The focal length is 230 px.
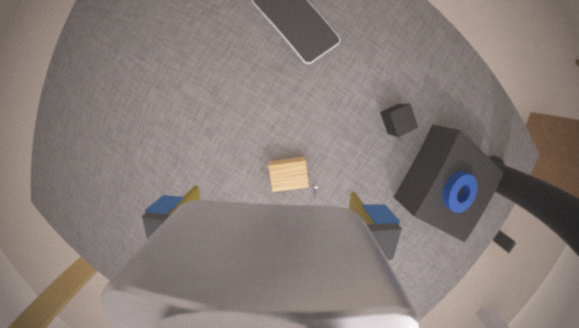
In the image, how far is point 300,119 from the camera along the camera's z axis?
0.372m

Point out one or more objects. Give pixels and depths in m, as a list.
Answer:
- cube [399,119]: 0.331 m
- phone [300,26]: 0.326 m
- block [288,173]: 0.363 m
- bolt [315,192]: 0.398 m
- box [434,174]: 0.318 m

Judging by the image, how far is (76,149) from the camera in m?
0.376

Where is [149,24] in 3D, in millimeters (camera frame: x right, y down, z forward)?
(-264, -262, 321)

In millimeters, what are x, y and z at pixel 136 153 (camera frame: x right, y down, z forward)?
(-298, -21, 381)

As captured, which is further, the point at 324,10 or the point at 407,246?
the point at 407,246

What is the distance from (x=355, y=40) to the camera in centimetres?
33.8

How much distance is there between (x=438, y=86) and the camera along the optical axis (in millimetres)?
356

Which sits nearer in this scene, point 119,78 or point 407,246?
point 119,78

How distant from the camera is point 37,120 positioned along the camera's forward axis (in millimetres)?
352

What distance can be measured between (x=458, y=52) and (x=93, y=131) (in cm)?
77.9

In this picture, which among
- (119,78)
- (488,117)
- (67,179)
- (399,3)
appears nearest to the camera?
(399,3)

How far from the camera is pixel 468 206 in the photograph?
0.997 feet

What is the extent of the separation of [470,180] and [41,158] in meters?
1.005

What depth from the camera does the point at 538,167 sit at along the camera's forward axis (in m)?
0.998

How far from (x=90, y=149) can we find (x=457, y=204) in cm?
72.8

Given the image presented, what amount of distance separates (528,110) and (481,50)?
715 mm

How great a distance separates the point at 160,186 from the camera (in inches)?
15.68
